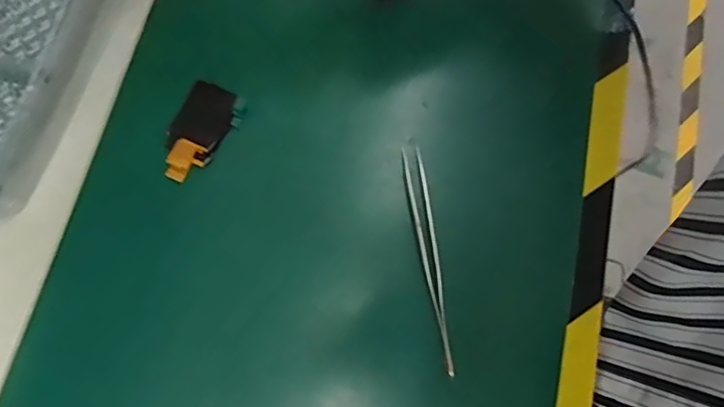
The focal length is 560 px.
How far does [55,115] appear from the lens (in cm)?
33.3

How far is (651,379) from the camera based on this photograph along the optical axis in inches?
12.95

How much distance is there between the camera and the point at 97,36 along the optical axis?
0.346 meters

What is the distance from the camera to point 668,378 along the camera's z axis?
31.8 centimetres

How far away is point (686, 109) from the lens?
120.2 centimetres

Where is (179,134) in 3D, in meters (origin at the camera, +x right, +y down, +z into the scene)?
(-0.106, -0.040, 0.323)

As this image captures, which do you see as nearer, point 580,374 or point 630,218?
point 580,374

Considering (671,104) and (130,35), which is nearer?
(130,35)

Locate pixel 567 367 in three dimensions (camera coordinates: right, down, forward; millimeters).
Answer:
(111, 89, 301)

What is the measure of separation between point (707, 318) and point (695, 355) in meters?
0.029

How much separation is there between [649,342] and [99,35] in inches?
15.22

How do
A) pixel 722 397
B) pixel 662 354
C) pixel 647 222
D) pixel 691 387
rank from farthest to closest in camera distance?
pixel 647 222 → pixel 662 354 → pixel 691 387 → pixel 722 397

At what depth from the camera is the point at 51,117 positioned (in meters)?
0.329

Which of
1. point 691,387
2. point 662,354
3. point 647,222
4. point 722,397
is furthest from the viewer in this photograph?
point 647,222

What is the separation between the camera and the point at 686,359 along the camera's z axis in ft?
1.018

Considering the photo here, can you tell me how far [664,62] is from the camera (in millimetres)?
1159

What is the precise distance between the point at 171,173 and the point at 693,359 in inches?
12.15

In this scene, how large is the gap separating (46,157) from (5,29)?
0.084 m

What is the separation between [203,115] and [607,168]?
0.241 m

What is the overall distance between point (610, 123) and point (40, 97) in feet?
1.100

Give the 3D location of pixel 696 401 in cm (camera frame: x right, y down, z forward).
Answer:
(17.5, 10.3, 29.1)

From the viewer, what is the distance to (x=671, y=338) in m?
0.321

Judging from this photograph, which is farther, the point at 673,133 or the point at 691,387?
the point at 673,133
